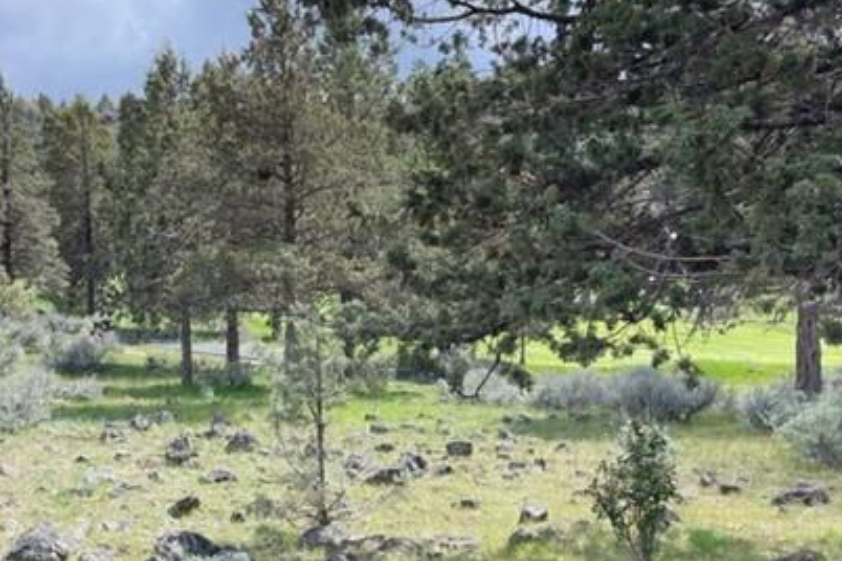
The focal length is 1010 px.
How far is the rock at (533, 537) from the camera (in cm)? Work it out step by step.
Opposite edges: (508, 540), (557, 532)
Real size ~ 34.6 cm
Apparent size = sqrt((557 - 508)**2 + (540 - 532)**2) = 50 px
Distance = focal length * real size / apparent size = 1010 * 34.6 / 50 = 698.9 cm
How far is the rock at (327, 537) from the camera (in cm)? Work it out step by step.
Opposite edges: (300, 536), (349, 538)
Real size ~ 31.8 cm
Apparent size = sqrt((349 - 300)**2 + (538 - 536)**2) = 49 px
Distance = focal length * real size / apparent size = 1010 * 31.8 / 49 = 655.5 cm
